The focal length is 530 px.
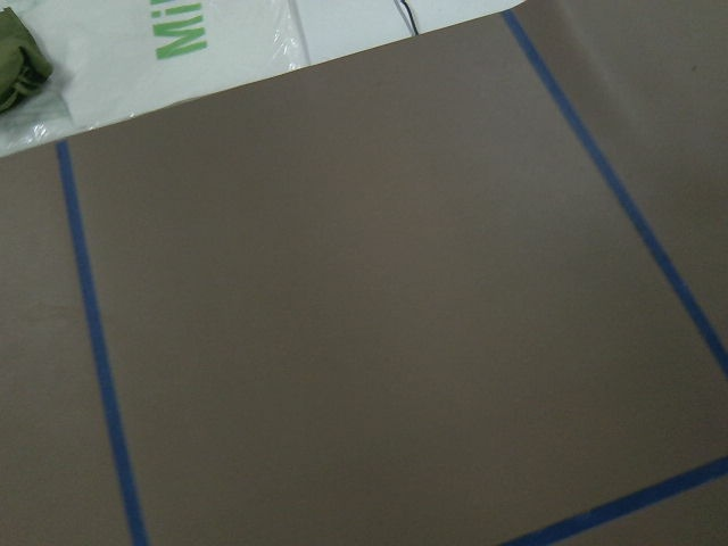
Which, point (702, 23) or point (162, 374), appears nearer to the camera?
point (162, 374)

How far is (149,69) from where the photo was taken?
57.9 cm

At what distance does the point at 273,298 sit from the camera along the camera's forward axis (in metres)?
0.384

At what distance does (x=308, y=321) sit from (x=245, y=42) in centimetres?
37.1

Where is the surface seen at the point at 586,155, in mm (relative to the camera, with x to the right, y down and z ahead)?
(174, -95, 415)

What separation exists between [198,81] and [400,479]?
460 mm

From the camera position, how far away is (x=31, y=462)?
351mm

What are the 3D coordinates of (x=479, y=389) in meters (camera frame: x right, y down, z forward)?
(0.077, 0.076, 0.354)

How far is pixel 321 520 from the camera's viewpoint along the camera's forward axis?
331 millimetres

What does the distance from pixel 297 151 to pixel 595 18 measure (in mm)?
289

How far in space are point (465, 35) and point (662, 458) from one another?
1.198 feet

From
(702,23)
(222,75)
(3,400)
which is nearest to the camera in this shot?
(3,400)

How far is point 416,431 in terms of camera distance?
0.347 meters

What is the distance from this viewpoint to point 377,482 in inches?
13.26

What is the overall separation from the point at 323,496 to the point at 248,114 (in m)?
0.303

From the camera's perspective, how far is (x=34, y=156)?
43.6 centimetres

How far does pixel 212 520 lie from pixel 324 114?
0.314m

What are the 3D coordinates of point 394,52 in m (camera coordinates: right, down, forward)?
(0.026, -0.194, 0.459)

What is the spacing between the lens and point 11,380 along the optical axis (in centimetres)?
37.1

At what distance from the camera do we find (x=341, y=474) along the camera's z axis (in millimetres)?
340

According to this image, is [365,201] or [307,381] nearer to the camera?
[307,381]

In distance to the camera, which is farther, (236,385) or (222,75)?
(222,75)

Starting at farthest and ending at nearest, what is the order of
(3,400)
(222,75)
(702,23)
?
1. (222,75)
2. (702,23)
3. (3,400)
